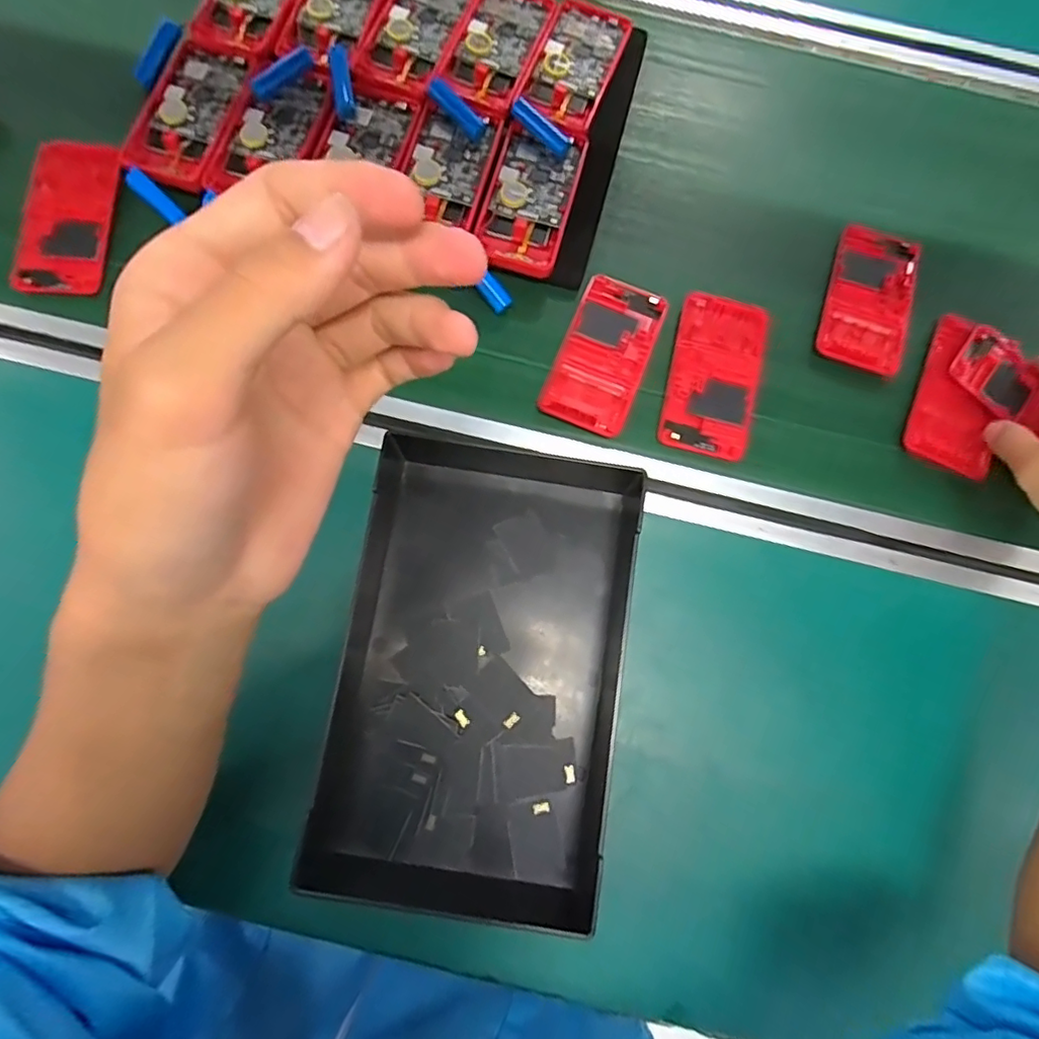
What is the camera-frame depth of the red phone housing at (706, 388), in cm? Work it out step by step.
Edge pixels: (731, 300), (699, 454)
Physical size across the view ≈ 11.5 cm
Apparent size = √((731 − 699)² + (454 − 300)²) = 157 px
Focal length ≈ 580 px
Depth = focal length × physical size / apparent size = 580 × 11.5 / 157 = 42.5 cm
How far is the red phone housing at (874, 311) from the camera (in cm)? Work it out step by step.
Edge pixels: (885, 233), (853, 368)
Physical size across the view ≈ 10.5 cm
Apparent size = √((885 − 853)² + (368 − 233)²) = 139 px
Depth = focal length × physical size / apparent size = 580 × 10.5 / 139 = 43.8 cm
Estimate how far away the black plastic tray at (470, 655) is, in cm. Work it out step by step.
Edge pixels: (516, 452), (440, 913)
Physical size across the view ≈ 29.4 cm
Apparent size = √((516 − 440)² + (913 − 452)²) = 467 px
Depth = focal length × physical size / apparent size = 580 × 29.4 / 467 = 36.5 cm
